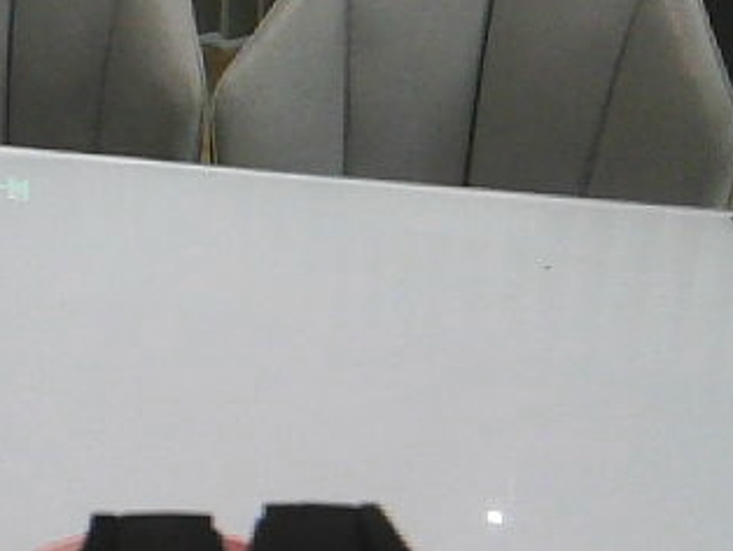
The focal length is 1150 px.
Query: From this vantage point, how far off is the surface at <633, 307>, in cm?
Result: About 73.3 cm
Query: From this vantage point, how far off is the surface at <631, 110>, in cm?
Result: About 109.0 cm
Query: From this vantage point, how far off is the surface at <524, 10>, in cm?
Result: About 115.0 cm
Query: From this vantage point, how far off is the surface at <379, 419>, in cm?
Result: About 59.8 cm
Query: From this vantage point, how far off is the surface at <337, 213>, in cm?
Result: About 84.4 cm
